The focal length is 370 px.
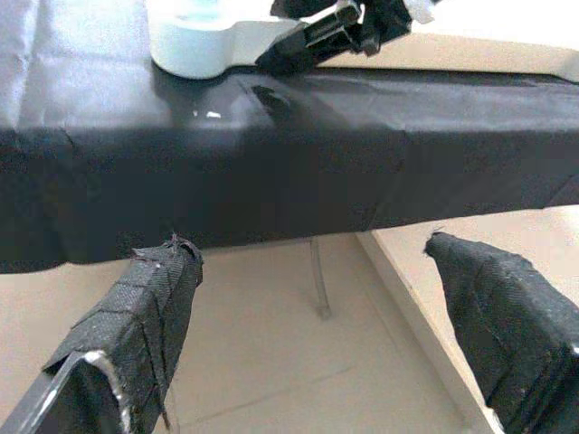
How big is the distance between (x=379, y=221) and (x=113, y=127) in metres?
0.25

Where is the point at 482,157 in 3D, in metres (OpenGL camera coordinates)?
(0.177, 0.054, -0.343)

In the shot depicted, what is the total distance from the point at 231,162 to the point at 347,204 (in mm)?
121

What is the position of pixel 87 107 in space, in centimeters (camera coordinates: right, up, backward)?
(-12.5, 6.7, -22.7)

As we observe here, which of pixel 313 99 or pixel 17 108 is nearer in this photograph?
pixel 17 108

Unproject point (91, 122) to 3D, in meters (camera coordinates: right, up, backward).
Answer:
(-0.119, 0.056, -0.220)

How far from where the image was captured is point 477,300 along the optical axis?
0.267ft

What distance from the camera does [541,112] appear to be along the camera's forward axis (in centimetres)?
37.5

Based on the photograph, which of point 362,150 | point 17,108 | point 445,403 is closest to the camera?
point 17,108

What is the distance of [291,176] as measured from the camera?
285 mm

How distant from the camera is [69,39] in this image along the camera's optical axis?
0.27 m

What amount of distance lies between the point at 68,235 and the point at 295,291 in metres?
0.69

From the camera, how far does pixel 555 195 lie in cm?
43.4

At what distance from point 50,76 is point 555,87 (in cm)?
51.6

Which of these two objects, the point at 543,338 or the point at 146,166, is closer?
the point at 543,338

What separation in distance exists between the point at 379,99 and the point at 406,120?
33mm

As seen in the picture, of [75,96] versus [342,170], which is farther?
[342,170]

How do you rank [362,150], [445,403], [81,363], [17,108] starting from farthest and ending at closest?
[445,403] > [362,150] > [17,108] > [81,363]

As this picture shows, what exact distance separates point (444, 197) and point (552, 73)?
26.5 cm

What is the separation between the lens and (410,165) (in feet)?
1.05

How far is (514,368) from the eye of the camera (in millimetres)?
69

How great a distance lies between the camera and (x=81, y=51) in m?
0.26

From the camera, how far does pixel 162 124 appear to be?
0.23m
